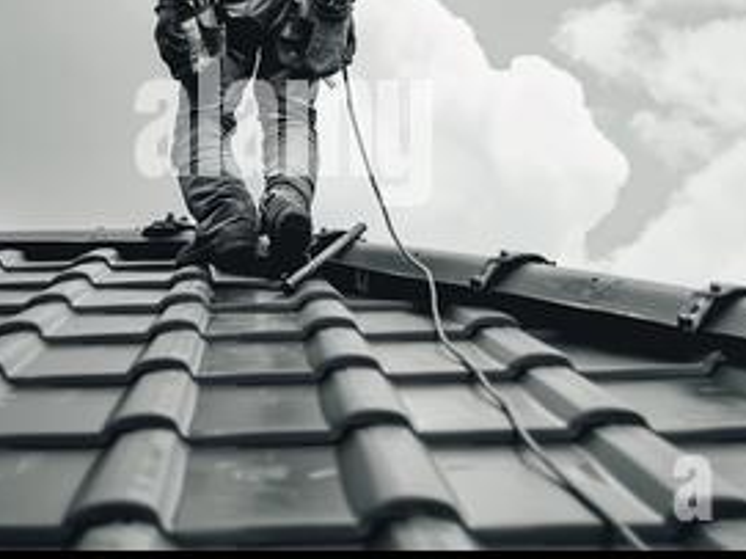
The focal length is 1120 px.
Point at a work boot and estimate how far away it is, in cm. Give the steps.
Pixel: (287, 227)
Edges: (282, 188), (290, 271)
Size in pixels = √((290 - 282)² + (271 - 188)²) = 83 px
Real size ≈ 28.1 cm
Depth = focal length · real size / size in pixels = 1120 · 28.1 / 83 = 379.2 cm
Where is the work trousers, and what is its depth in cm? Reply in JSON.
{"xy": [227, 89], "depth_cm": 434.0}
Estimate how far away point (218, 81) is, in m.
4.30
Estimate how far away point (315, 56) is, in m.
4.49
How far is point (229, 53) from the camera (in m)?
4.41
